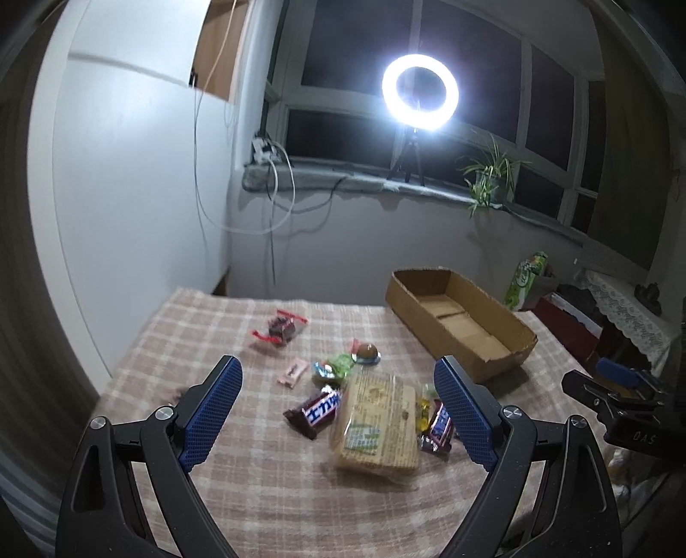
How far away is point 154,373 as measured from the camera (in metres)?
0.259

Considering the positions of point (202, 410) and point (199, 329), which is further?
point (199, 329)

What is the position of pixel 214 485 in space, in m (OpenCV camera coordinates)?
(-0.111, 0.179, 0.166)

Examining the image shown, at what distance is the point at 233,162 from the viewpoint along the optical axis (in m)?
0.674

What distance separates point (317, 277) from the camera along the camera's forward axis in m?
0.866

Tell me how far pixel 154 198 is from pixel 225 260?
1.441 ft

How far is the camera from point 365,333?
1.328ft

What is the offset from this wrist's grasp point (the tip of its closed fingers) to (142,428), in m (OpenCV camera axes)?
(-0.061, 0.010, -0.074)

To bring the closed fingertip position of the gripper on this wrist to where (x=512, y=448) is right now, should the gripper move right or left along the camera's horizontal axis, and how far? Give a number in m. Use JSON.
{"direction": "right", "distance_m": 0.050}

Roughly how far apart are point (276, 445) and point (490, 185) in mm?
864

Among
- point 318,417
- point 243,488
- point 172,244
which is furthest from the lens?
point 172,244

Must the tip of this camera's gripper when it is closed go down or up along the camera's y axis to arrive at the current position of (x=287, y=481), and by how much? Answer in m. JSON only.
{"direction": "down", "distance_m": 0.142}

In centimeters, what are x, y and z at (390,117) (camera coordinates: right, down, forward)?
(29.6, -95.1, 126.0)

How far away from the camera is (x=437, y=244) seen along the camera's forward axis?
0.841 meters

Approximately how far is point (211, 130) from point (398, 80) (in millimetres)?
589

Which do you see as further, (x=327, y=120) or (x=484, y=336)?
(x=327, y=120)

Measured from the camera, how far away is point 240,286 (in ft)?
2.840

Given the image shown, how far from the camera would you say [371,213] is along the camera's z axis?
2.561 ft

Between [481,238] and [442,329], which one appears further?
[481,238]

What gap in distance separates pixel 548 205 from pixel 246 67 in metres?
2.193

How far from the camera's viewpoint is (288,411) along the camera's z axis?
0.818ft

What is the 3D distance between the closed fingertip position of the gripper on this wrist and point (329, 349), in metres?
0.238

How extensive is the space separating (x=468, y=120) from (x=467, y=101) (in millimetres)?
138

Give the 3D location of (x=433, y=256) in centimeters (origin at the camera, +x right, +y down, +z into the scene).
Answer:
(32.5, -9.8, 86.1)

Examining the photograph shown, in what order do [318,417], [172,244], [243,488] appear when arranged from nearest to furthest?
[243,488]
[318,417]
[172,244]

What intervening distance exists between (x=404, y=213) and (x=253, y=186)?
466 millimetres

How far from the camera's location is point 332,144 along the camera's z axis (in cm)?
135.4
